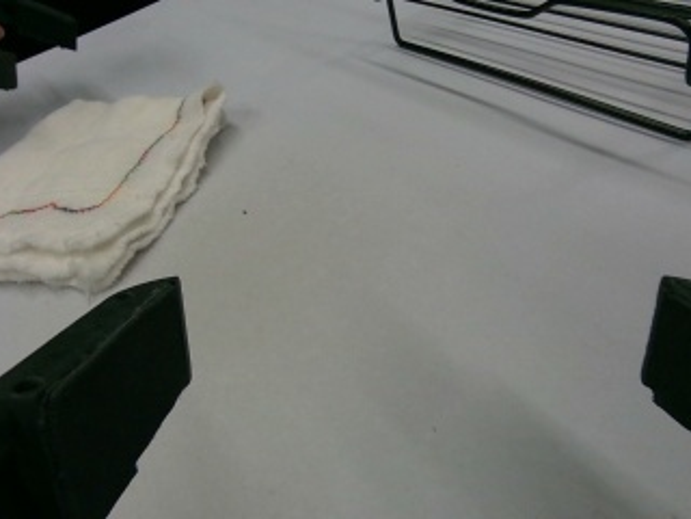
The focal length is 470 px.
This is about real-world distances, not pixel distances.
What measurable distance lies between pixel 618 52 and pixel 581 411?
21.5 cm

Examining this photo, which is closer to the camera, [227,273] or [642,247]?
[642,247]

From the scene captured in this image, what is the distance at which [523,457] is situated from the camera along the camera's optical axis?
12.9 cm

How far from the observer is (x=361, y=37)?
0.34 meters

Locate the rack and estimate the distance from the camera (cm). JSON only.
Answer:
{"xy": [603, 55], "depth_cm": 25.3}

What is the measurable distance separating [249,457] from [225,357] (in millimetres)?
41

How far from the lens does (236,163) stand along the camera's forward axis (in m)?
0.27

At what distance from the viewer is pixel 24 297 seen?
0.23 m

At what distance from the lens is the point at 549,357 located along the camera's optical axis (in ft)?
0.48

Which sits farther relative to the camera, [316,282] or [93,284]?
[93,284]

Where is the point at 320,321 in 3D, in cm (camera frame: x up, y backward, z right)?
(-2.3, -17.9, -0.9)

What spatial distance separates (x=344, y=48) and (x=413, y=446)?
0.942ft

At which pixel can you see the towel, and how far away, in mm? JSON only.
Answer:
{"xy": [76, 184], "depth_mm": 259}

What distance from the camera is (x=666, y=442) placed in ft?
0.40

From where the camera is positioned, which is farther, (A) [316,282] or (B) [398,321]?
(A) [316,282]

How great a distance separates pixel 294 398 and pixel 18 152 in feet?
0.84

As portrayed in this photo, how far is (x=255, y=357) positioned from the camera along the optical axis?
17.5 cm

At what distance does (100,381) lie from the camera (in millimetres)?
67

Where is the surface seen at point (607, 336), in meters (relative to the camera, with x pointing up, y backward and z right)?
(-0.025, -0.145, 0.084)
